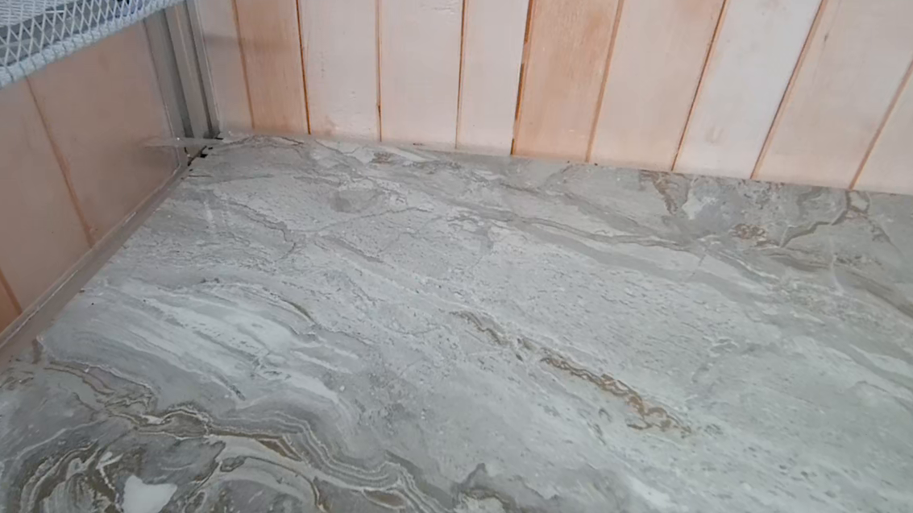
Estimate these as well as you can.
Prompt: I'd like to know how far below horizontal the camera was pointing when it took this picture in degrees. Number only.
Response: 37

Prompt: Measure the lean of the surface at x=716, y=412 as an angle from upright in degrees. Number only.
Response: 90

